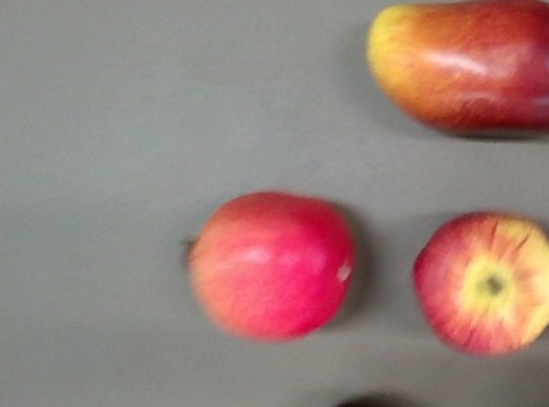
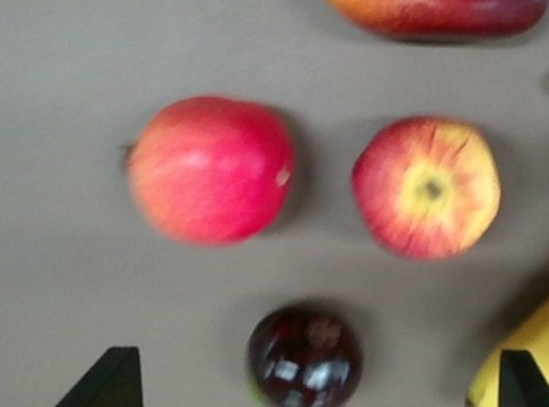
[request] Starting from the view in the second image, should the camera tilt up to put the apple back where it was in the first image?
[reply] Yes.
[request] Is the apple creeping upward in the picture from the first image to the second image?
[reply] Yes.
